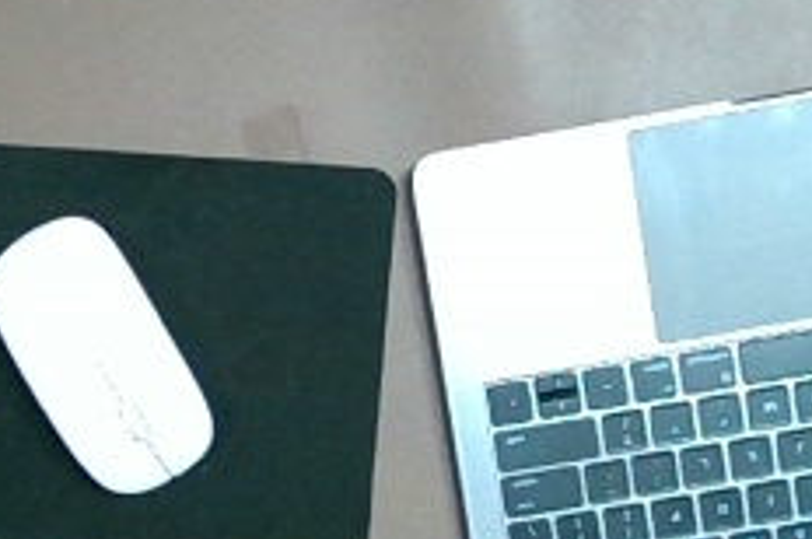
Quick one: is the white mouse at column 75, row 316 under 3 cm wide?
No
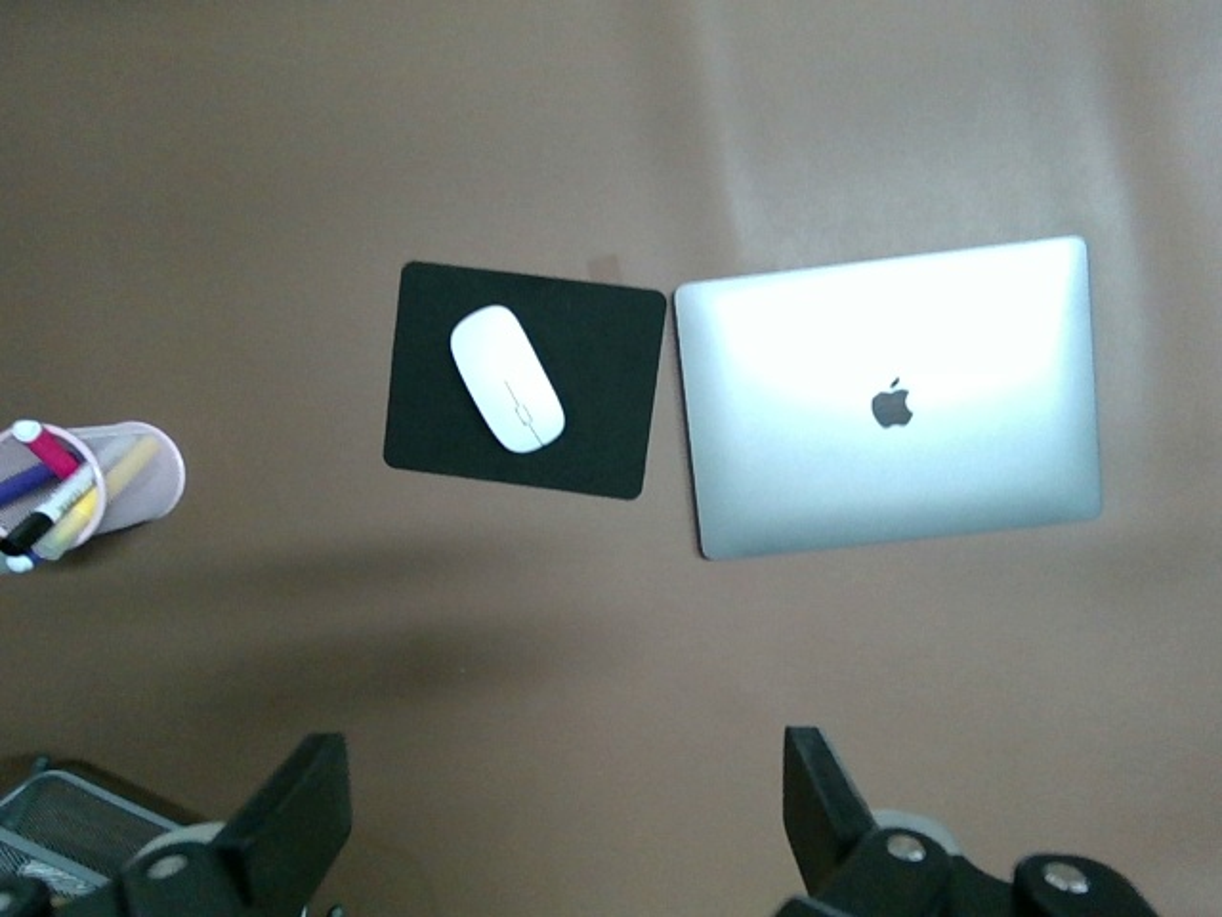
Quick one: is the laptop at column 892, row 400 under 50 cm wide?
Yes
